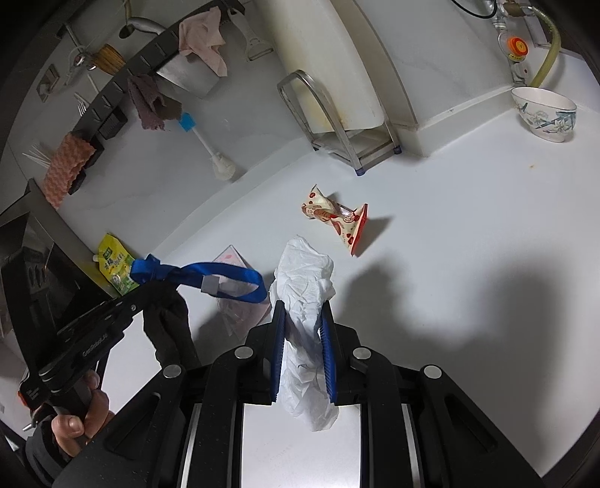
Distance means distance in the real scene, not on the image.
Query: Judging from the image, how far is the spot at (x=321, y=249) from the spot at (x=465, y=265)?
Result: 5.6 inches
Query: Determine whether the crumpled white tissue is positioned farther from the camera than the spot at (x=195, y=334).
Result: nope
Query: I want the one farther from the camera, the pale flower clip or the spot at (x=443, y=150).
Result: no pale flower clip visible
